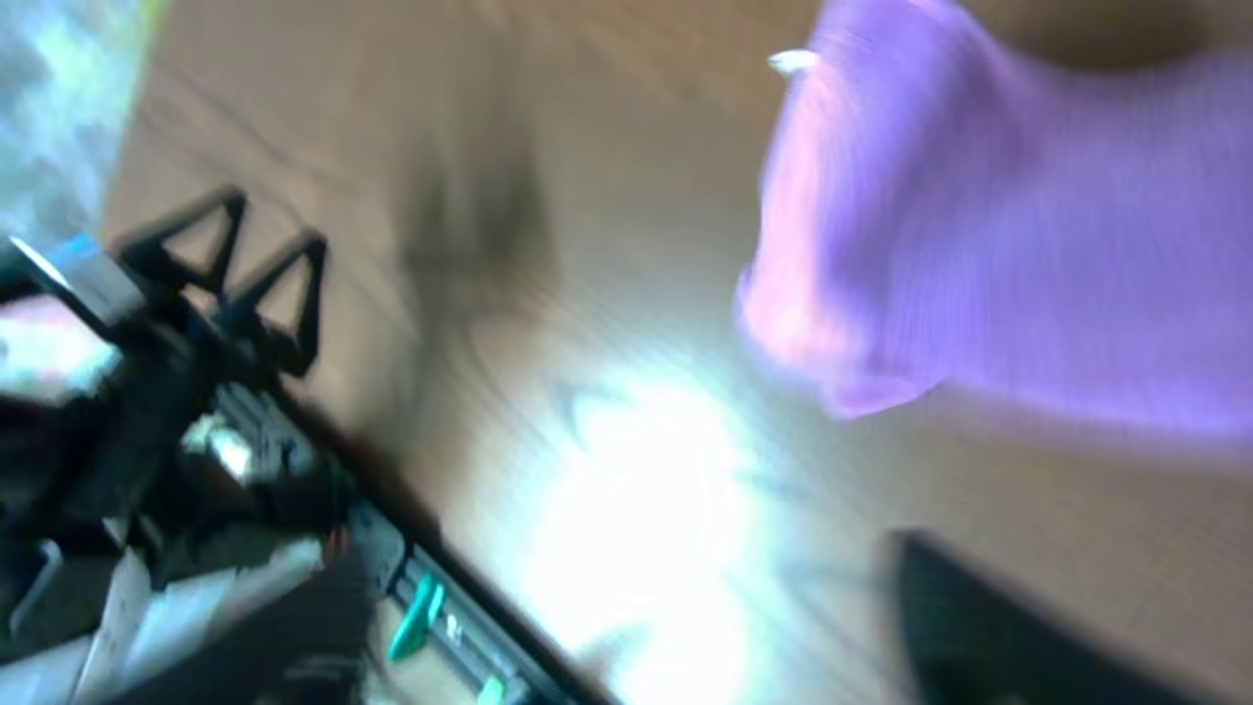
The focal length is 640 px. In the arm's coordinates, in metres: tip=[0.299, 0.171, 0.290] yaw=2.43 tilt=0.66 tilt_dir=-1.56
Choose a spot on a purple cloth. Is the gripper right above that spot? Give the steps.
Purple cloth: at (1007, 245)
Where the gripper would land: (862, 438)
Error right in the picture ≈ 0.069 m
Error up in the picture ≈ 0.096 m
Picture right, in the arm's axes = (cos(yaw), sin(yaw)) = (cos(2.43), sin(2.43)) = (-0.757, 0.653)
Picture up, in the arm's axes = (-sin(yaw), cos(yaw)) = (-0.653, -0.757)
Move = error right · picture right + error up · picture up = 0.069 · (-0.757, 0.653) + 0.096 · (-0.653, -0.757) = (-0.115, -0.028) m
Target = tip + move = (0.299, 0.171) + (-0.115, -0.028) = (0.184, 0.143) m
Length of the move = √((-0.115)² + (-0.028)²) = 0.118 m
Lined up (within 0.02 m)? 0.118 ≥ 0.02, so no
